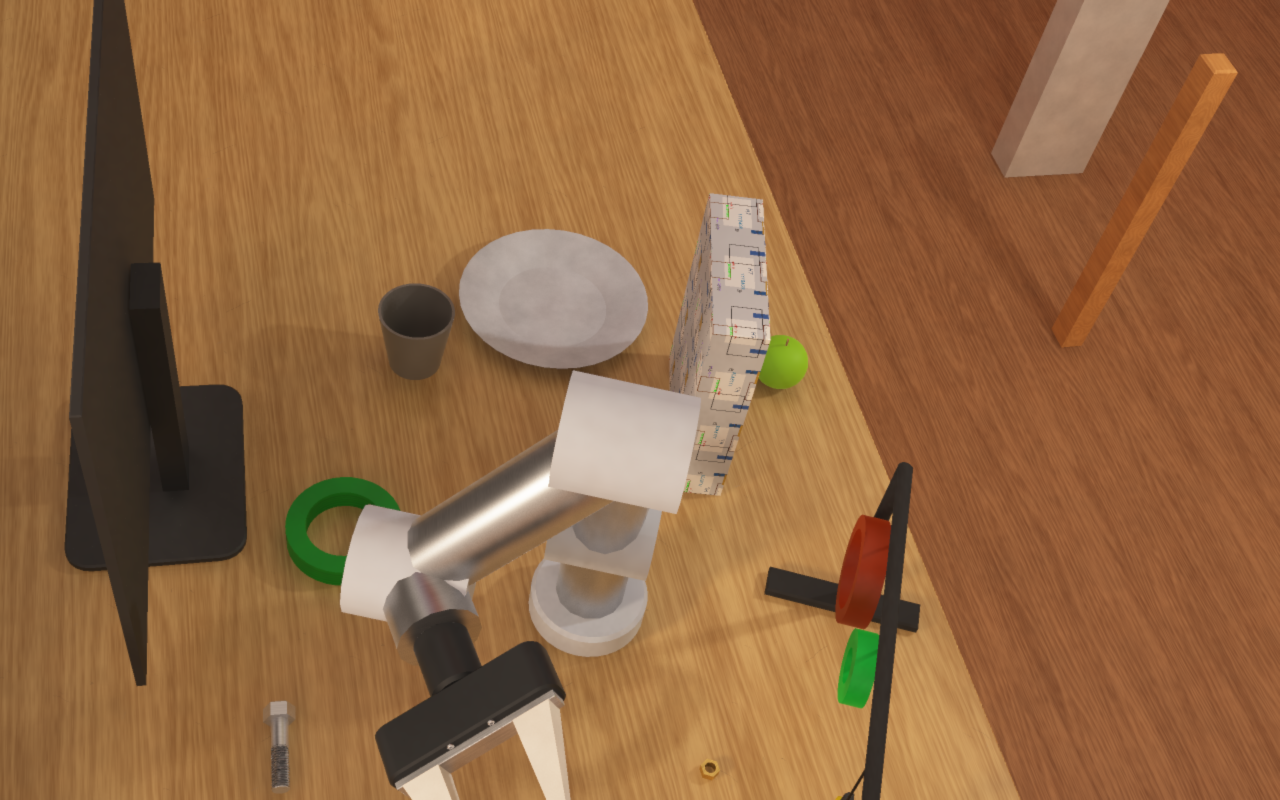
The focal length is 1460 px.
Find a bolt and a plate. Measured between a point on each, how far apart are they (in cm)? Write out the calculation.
Bolt: pixel (279, 742), depth ≈ 129.7 cm
Plate: pixel (553, 298), depth ≈ 170.8 cm
Difference in the image plane ≈ 47.8 cm
Depth difference = 170.8 - 129.7 = 41.1 cm
Total distance = sqrt(difference in the image plane^2 + depth difference^2) = sqrt(47.8^2 + 41.1^2) = 63.0 cm
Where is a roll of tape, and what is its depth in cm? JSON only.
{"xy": [315, 506], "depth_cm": 146.1}
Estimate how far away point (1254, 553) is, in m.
2.49
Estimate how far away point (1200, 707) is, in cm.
227.9
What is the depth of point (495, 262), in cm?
171.8
